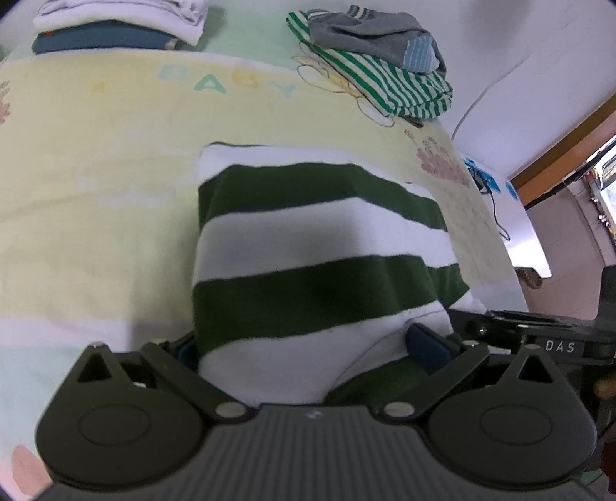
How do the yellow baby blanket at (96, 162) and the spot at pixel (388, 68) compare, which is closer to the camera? yellow baby blanket at (96, 162)
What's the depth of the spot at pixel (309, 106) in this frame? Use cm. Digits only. 30.8
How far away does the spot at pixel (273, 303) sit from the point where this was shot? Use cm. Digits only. 11.7
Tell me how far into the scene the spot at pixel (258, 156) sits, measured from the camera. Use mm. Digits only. 151
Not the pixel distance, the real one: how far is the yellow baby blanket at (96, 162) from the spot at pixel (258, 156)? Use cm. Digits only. 13.2
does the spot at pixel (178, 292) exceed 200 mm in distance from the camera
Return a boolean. False
